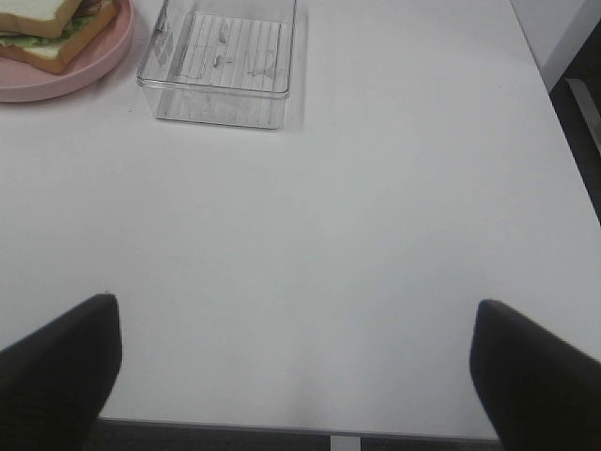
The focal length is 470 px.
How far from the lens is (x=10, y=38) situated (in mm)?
444

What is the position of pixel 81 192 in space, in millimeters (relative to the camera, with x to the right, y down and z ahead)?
(-179, -13, 386)

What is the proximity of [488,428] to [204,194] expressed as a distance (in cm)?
27.1

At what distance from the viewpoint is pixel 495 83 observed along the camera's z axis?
20.24 inches

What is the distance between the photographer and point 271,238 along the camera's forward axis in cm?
37.7

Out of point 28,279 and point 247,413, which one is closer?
point 247,413

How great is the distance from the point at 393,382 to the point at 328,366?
4.6cm

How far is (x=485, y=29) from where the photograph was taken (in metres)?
0.569

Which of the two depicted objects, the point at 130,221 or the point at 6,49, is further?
the point at 6,49

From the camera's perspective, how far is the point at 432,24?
565 mm

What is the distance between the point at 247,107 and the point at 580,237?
309mm

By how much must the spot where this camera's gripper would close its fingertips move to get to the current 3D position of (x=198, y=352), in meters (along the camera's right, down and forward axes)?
(-0.070, 0.067, 0.200)

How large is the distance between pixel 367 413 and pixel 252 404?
75mm

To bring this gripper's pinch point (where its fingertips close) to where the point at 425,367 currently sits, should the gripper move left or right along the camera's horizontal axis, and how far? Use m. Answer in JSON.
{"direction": "right", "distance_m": 0.087}

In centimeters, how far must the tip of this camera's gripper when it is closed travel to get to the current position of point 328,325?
22.6

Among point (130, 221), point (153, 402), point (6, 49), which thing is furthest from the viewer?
point (6, 49)

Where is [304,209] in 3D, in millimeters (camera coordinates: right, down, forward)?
(4, 1, 396)

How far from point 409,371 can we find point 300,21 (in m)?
0.404

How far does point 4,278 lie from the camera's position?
0.339 metres

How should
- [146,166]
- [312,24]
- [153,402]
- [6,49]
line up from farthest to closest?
[312,24] → [6,49] → [146,166] → [153,402]

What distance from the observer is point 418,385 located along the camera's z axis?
1.053ft

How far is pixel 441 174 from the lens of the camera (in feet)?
1.416

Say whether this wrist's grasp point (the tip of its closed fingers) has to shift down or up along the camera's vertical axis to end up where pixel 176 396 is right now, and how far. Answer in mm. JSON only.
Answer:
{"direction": "down", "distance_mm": 90}

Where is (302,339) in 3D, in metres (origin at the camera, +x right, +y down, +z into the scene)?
(0.002, 0.093, 0.332)

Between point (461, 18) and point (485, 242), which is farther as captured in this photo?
point (461, 18)

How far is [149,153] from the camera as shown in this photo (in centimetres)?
41.6

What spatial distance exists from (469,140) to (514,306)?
0.565ft
